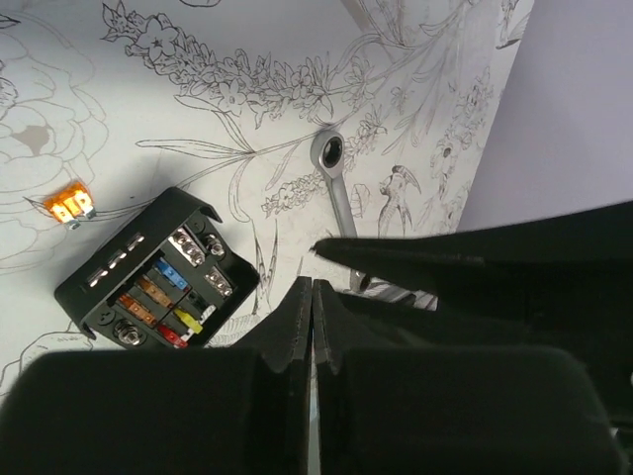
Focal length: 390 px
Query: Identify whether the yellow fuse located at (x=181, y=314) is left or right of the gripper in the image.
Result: Left.
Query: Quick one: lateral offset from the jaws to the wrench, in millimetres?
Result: Right: 16 millimeters.
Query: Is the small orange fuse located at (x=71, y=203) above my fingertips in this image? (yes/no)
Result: Yes.
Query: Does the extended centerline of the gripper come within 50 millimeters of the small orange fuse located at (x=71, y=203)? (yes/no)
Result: No.
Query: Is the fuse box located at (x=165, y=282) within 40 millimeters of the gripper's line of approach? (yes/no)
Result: No.
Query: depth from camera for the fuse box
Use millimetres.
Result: About 218 millimeters.
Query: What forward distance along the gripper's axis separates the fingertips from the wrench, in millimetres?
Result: About 179 millimeters.
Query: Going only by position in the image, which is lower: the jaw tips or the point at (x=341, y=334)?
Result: The point at (x=341, y=334).
